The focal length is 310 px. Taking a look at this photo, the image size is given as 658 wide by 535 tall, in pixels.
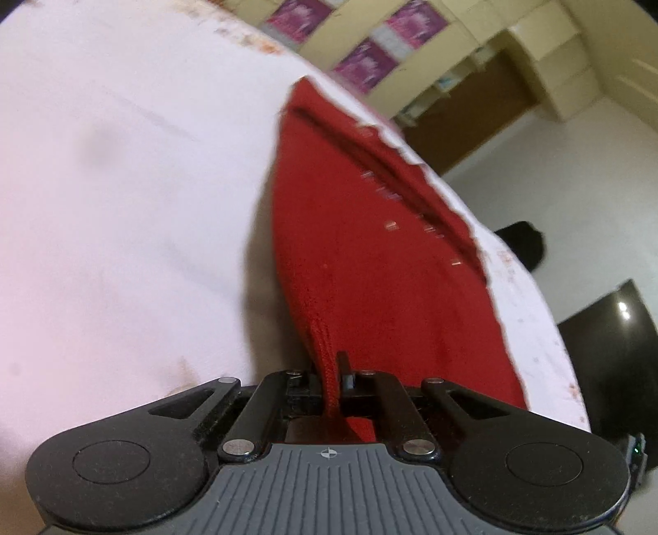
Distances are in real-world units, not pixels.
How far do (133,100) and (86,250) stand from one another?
12.7 centimetres

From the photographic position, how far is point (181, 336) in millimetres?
110

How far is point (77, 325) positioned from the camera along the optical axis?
80mm

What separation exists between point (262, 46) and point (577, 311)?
2441 mm

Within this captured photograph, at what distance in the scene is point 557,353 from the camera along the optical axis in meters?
0.717

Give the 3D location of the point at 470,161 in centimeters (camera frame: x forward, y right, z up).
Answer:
(331.0, 171.5, 154.9)

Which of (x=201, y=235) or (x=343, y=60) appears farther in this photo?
(x=343, y=60)

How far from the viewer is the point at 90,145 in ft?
0.361

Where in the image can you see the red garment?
[370,255]

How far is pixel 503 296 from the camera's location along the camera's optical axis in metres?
0.563

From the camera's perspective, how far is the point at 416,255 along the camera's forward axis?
0.308 m

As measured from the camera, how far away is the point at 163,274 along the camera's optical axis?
0.115 metres

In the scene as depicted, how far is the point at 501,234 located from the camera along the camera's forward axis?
96.42 inches

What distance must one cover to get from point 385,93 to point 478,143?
1492mm

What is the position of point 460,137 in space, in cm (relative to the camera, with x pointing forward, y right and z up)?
(309.7, 152.5, 176.3)

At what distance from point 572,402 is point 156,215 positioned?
101.1 cm

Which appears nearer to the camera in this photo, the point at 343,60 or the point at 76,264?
the point at 76,264
